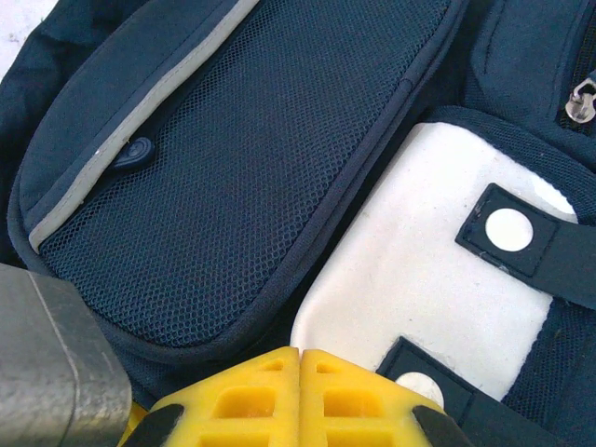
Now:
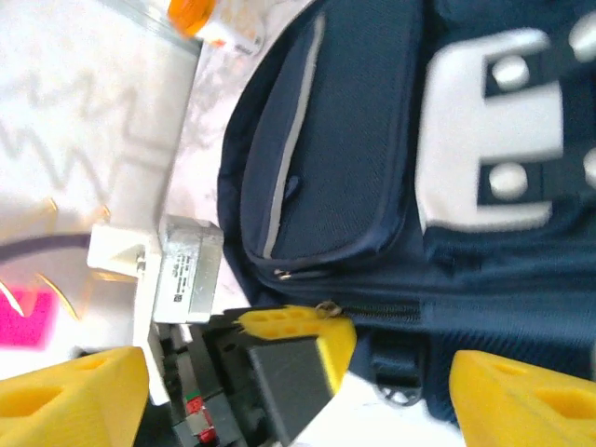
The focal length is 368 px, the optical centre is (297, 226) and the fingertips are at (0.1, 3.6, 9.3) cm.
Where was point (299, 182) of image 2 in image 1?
[149, 154]
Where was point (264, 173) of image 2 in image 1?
[107, 95]
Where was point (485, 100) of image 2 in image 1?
[457, 245]
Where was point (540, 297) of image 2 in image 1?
out of view
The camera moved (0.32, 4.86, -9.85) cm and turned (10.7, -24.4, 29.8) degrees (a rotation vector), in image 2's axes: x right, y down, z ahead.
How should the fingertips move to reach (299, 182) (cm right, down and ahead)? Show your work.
Same point in image 1: (149, 154)
Lens distortion: small
Without the rotation = (149, 154) rotated by (-10.7, 24.4, -29.8) degrees = (310, 262)
Disparity in y = 262 - 182 = 80 px
Pixels from centre = 262 - 226 = 36 px
Depth = (focal length * move down - pixels from centre * move ahead) / disparity = (368 * 4.86 - 36 * (-9.85)) / 80 = (1788.48 - (-354.6)) / 80 = 2143.08 / 80 = 26.8 cm
Right of the camera = (x - centre x) * depth / focal length = (299 - 297) * 26.8 / 368 = 0.1 cm
Down from the camera = (y - centre y) * depth / focal length = (182 - 226) * 26.8 / 368 = -3.2 cm
Offset = (right, down, depth) - fingertips = (0.1, -3.2, 26.8) - (0.1, 3.6, 9.3) = (0.0, -6.8, 17.5) cm
Between the fingers? no
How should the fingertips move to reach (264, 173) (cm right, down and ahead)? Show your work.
Same point in image 1: (107, 95)
Lens distortion: small
Without the rotation = (107, 95) rotated by (-10.7, 24.4, -29.8) degrees = (259, 235)
Disparity in y = 235 - 173 = 62 px
Pixels from centre = 235 - 226 = 9 px
Depth = (focal length * move down - pixels from centre * move ahead) / disparity = (368 * 4.86 - 9 * (-9.85)) / 62 = (1788.48 - (-88.65)) / 62 = 1877.13 / 62 = 30.3 cm
Right of the camera = (x - centre x) * depth / focal length = (264 - 297) * 30.3 / 368 = -2.7 cm
Down from the camera = (y - centre y) * depth / focal length = (173 - 226) * 30.3 / 368 = -4.4 cm
Offset = (right, down, depth) - fingertips = (-2.7, -4.4, 30.3) - (0.1, 3.6, 9.3) = (-2.8, -8.0, 21.0) cm
Between the fingers? no
